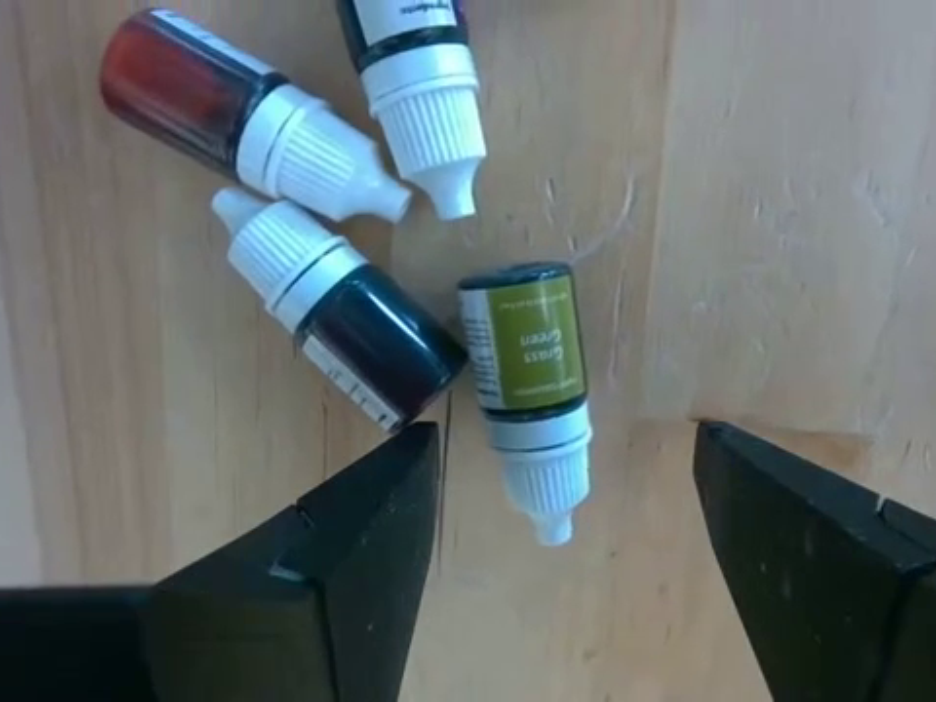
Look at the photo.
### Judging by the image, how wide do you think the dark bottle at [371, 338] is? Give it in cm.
1.7 cm

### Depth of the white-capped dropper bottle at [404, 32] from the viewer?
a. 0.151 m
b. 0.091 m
b.

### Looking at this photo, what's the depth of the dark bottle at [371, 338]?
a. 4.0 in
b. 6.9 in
a.

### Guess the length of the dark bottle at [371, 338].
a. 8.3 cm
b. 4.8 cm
b.

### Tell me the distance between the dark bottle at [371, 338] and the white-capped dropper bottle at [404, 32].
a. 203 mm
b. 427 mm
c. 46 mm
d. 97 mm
c.

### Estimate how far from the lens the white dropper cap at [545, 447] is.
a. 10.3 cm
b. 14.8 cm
a.

